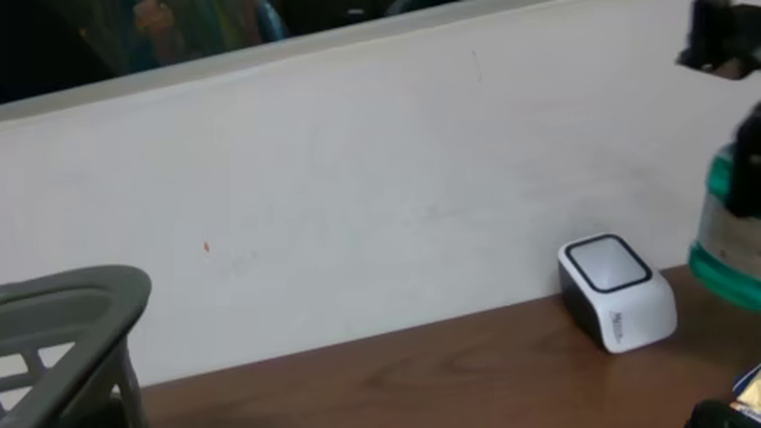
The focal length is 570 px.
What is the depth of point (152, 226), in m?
0.653
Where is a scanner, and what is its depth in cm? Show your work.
Location: (618, 292)
Opposite edges: (598, 237), (635, 348)
Span in pixels = √((635 − 598)² + (348 − 237)²) = 117 px
Physical span ≈ 13.0 cm
Depth = focal length × physical span / span in pixels = 570 × 13.0 / 117 = 63.3 cm
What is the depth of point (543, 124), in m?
0.653
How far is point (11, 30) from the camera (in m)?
0.648
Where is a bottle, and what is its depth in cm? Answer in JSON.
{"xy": [747, 238], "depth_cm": 38.0}
